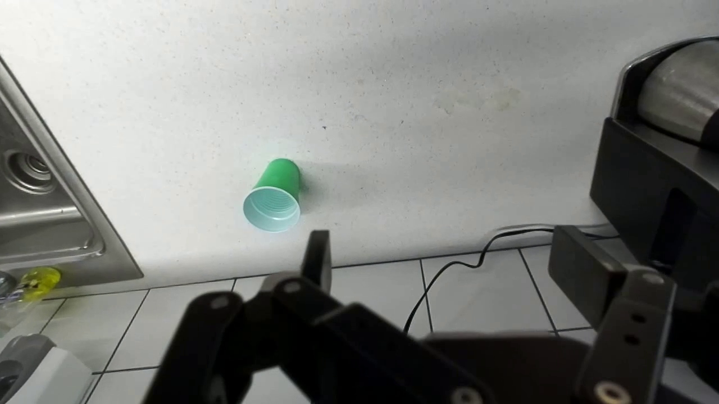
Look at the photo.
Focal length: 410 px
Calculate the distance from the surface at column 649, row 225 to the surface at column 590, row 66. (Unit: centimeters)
24.8 cm
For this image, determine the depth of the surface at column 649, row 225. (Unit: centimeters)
56.9 cm
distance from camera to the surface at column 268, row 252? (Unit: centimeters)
86.5 cm
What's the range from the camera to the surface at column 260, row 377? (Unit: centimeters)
69.6 cm
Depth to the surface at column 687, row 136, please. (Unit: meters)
0.549 m
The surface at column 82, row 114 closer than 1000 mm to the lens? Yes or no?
yes
